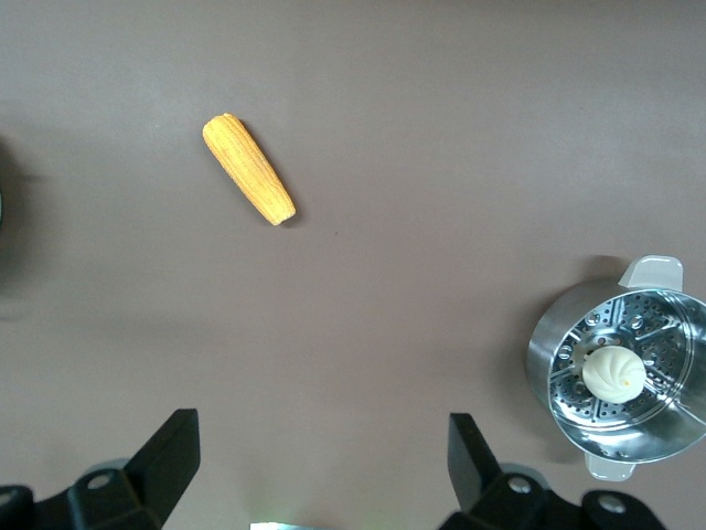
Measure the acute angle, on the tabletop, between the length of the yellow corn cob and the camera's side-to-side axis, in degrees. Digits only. 53
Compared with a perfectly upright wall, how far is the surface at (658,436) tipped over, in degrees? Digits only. 5
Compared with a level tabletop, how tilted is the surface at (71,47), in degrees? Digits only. 0
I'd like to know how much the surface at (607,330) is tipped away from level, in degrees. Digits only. 1
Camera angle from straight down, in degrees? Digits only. 11
